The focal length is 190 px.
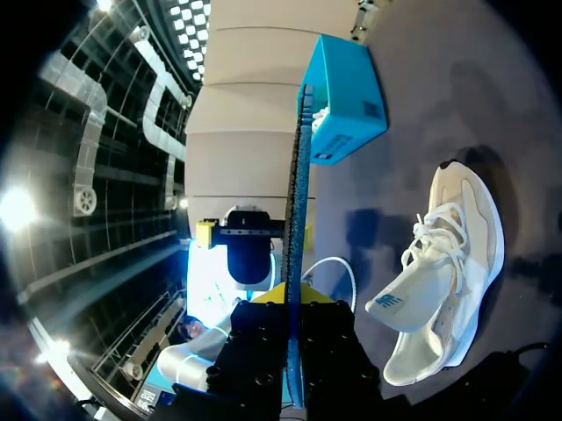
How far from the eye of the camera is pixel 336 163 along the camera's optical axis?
64.2 cm

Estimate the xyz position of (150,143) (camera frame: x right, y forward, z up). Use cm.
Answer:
(-421.3, 393.6, 214.4)

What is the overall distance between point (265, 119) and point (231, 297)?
1.816 metres

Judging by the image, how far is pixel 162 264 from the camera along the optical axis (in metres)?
5.050

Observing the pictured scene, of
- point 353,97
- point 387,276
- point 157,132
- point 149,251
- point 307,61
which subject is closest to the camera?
point 353,97

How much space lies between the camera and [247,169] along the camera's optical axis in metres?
1.763

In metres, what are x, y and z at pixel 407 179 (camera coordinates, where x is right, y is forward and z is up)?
(0.214, 0.294, 0.069)

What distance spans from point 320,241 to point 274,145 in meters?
1.239

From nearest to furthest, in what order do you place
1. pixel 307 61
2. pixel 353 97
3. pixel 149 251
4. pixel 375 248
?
pixel 353 97 → pixel 375 248 → pixel 307 61 → pixel 149 251

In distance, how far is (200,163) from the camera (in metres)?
1.674

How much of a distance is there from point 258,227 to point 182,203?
21.840ft

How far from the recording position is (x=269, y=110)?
1684mm

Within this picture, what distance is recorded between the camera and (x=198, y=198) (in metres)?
1.782

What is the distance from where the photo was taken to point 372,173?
1.370 ft

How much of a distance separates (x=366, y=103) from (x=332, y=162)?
32.9cm

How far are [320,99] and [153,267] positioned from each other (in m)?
6.420

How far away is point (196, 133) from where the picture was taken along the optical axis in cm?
155.9

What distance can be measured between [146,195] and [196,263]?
4331 mm

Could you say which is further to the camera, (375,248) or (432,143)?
(375,248)

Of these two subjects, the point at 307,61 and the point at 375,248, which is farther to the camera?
the point at 307,61

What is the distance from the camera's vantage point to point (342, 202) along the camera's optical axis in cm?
60.4

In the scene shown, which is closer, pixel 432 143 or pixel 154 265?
pixel 432 143

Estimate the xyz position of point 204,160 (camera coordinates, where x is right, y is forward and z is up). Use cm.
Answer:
(-91.0, 167.2, 56.2)
